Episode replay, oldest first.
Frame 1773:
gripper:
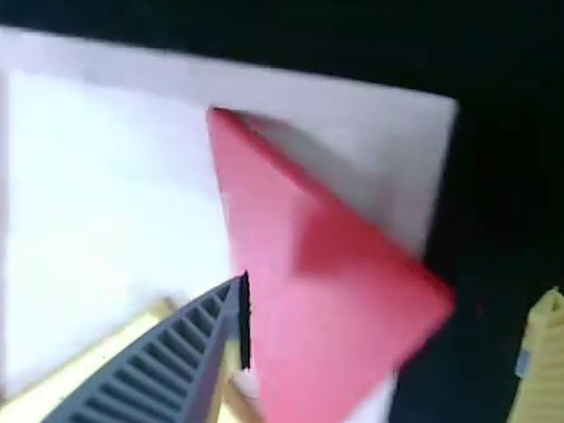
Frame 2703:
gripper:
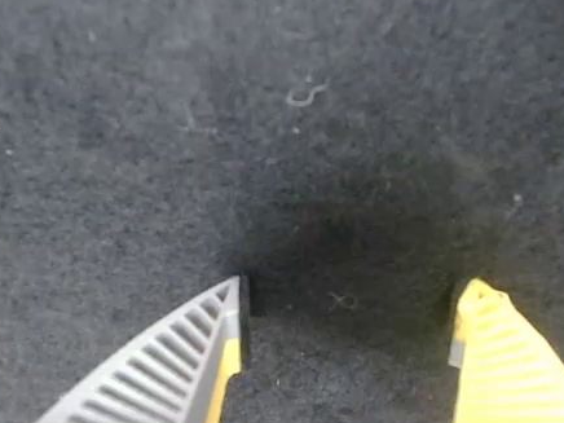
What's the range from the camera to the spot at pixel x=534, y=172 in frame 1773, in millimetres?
133
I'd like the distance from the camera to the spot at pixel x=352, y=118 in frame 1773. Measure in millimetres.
133
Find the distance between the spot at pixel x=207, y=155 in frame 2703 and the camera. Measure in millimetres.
97
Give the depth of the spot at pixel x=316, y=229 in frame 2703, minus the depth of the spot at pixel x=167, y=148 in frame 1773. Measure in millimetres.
-41
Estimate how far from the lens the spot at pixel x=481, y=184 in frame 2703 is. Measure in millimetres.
98
